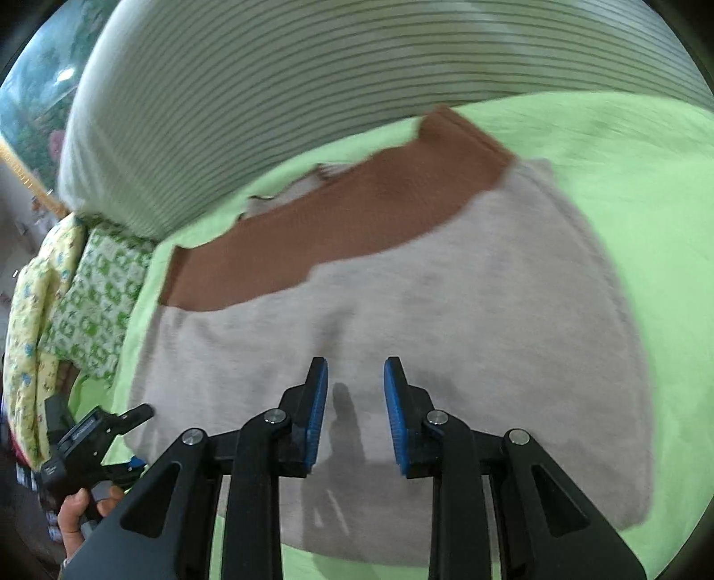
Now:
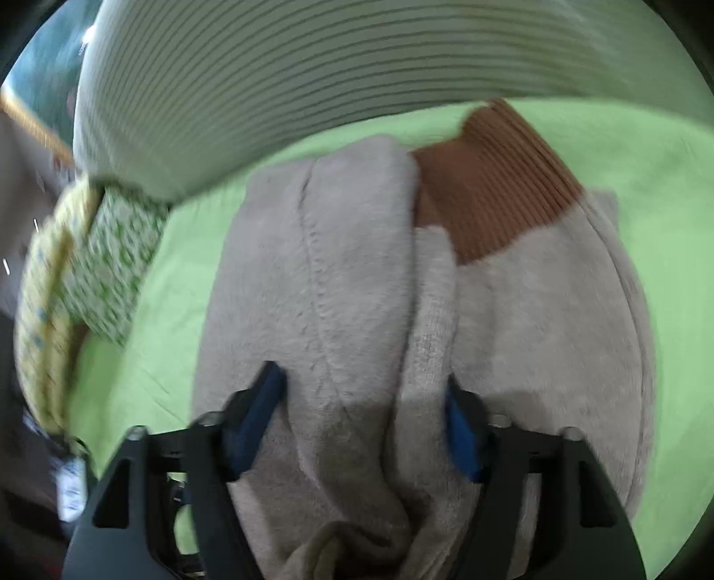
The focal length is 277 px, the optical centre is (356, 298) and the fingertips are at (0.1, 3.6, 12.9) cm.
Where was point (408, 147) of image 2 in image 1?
[378, 157]
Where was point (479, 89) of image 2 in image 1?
[430, 103]
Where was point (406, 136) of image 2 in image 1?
[374, 147]
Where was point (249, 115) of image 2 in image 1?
[237, 143]
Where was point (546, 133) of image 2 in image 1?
[486, 126]
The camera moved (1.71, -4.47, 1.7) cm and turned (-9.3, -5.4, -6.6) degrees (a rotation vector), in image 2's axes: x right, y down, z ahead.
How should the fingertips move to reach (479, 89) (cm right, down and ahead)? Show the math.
Same point in image 1: (430, 103)
Lens distortion: large, but it has little effect on this depth
Corrected for the turn = (430, 103) rotated by (9.3, 5.4, 6.6) degrees = (501, 31)
Parallax in y = 31 - 89 = -58 px
Pixels from centre = 31 - 298 = -267 px
Depth = (focal length × move down - pixels from centre × move ahead) / parallax = (277 × (-4.47) - (-267) × 1.7) / (-58) = (-1238.19 - (-453.9)) / (-58) = -784.29 / (-58) = 13.5 cm
Right of the camera ≈ 8.4 cm
Down from the camera ≈ -14.3 cm
From the fingertips = (right, down, depth) - fingertips = (8.4, -14.3, 13.5) - (0.1, 3.6, 12.9) = (8.3, -17.9, 0.6) cm
Between the fingers? no
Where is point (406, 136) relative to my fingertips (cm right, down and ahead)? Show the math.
Same point in image 1: (374, 147)
Lens distortion: large, but it has little effect on this depth
Corrected for the turn = (374, 147) rotated by (9.3, 5.4, 6.6) degrees = (426, 85)
Parallax in y = 85 - 136 = -51 px
Pixels from centre = 85 - 298 = -213 px
Depth = (focal length × move down - pixels from centre × move ahead) / parallax = (277 × (-4.47) - (-213) × 1.7) / (-51) = (-1238.19 - (-362.1)) / (-51) = -876.09 / (-51) = 17.2 cm
Right of the camera ≈ 3.6 cm
Down from the camera ≈ -11.6 cm
From the fingertips = (right, down, depth) - fingertips = (3.6, -11.6, 17.2) - (0.1, 3.6, 12.9) = (3.5, -15.2, 4.3) cm
Between the fingers? no
